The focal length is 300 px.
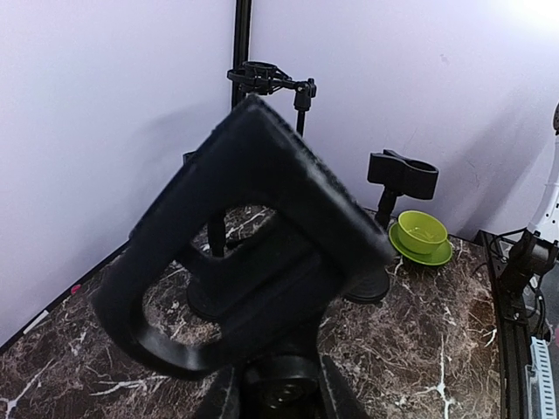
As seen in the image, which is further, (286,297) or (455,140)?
(455,140)

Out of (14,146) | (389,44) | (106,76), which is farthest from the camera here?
(389,44)

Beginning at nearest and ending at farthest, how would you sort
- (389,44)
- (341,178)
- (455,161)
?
1. (389,44)
2. (455,161)
3. (341,178)

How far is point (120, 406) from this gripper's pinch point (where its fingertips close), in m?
0.334

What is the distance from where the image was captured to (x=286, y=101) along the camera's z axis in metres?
0.761

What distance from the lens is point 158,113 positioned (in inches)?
21.54

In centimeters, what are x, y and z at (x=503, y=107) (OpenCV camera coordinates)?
(52.2, -23.3, 51.0)

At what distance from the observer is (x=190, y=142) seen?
67.7 cm

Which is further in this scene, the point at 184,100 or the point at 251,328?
the point at 184,100

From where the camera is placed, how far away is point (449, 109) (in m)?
0.577

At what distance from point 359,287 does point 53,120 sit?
1.804 ft

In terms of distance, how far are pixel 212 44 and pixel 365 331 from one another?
0.669m

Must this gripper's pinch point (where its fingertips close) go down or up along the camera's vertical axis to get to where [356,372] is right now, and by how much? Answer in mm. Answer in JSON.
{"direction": "down", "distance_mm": 167}

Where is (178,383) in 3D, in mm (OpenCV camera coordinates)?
(-121, 222, 329)

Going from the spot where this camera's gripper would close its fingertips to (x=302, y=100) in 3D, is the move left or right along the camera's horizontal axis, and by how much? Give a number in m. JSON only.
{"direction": "right", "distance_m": 0.038}

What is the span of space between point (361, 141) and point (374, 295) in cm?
40.7

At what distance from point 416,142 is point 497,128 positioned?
0.209 m

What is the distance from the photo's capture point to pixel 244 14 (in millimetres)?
654

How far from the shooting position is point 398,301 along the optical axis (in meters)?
0.470

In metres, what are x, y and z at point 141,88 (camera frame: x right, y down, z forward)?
(-0.241, -0.224, 0.483)

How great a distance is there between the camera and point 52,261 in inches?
15.96

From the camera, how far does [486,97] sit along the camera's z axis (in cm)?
51.9

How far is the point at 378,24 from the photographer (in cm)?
55.8

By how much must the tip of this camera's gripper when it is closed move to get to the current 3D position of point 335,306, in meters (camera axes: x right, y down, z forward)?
(0.100, 0.101, 0.369)

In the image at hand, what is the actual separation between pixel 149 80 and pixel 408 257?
60.2 centimetres

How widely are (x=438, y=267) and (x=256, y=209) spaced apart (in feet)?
1.370
